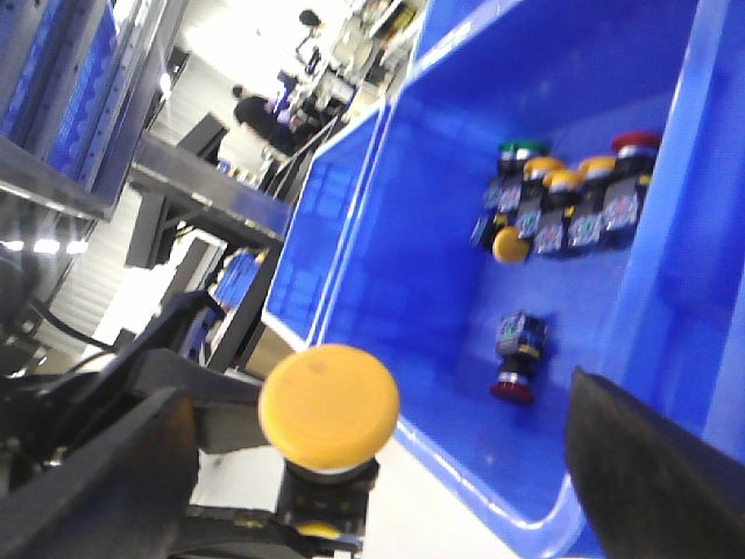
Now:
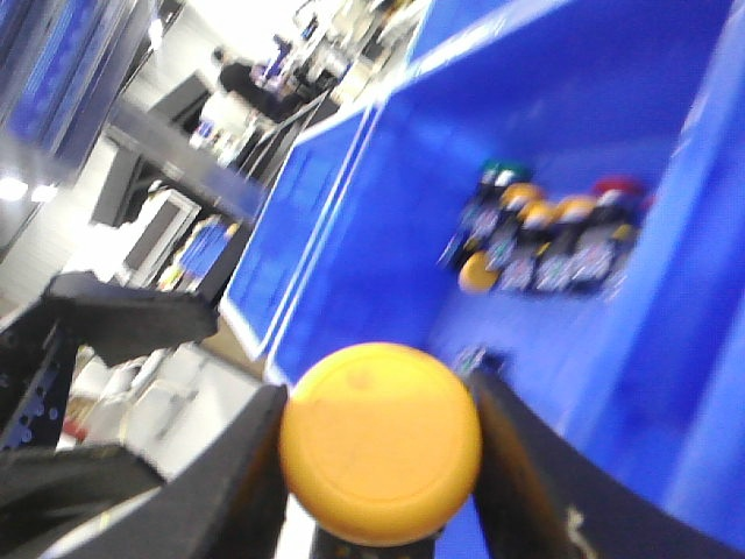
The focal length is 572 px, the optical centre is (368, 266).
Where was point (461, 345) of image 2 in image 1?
[502, 315]
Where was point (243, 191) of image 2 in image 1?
[271, 208]
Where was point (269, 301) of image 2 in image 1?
[308, 308]
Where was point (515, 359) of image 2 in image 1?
[558, 319]
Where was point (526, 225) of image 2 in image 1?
[552, 189]
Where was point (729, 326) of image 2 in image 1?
out of view
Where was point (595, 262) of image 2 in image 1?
[624, 212]
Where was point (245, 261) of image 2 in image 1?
[279, 274]
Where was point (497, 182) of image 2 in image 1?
[517, 156]
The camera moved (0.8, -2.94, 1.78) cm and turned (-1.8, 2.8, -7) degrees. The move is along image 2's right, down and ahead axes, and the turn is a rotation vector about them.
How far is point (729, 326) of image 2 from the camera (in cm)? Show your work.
Match in image 1: out of view, so can't triangulate
Depth ≈ 21.0 cm
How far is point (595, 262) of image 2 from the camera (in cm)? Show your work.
Match in image 1: (624, 212)
Lens distortion: small
With the camera's turn undone = (624, 212) rotated by (1.8, -2.8, 7) degrees = (597, 225)
Disparity in y = 225 − 262 = -37 px
Pixels from centre = 225 − 266 = -41 px
Depth = (focal length × move down − pixels from centre × move ahead) / disparity = (572 × (-2.94) − (-41) × 1.78) / (-37) = (-1681.68 − (-72.98)) / (-37) = -1608.7 / (-37) = 43.5 cm
